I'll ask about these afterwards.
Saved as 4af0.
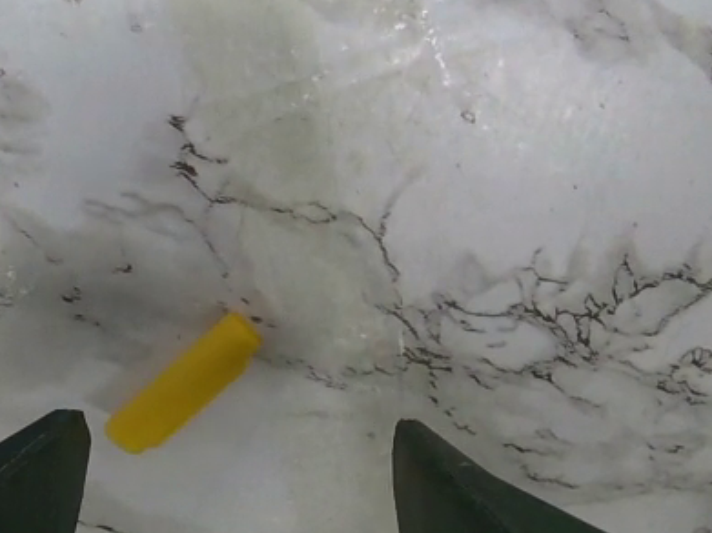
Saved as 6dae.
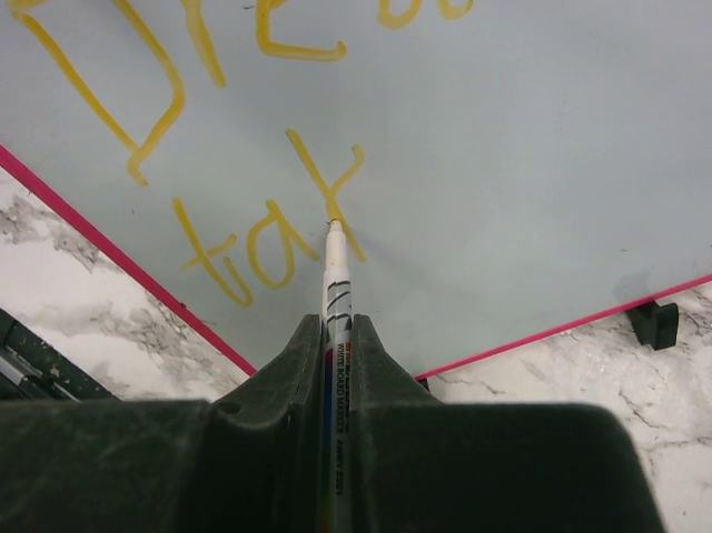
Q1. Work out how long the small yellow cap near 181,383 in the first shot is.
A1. ~4.6 cm

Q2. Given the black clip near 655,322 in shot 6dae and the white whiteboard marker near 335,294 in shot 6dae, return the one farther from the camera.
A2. The black clip

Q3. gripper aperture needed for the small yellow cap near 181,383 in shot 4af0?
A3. ~1.4 cm

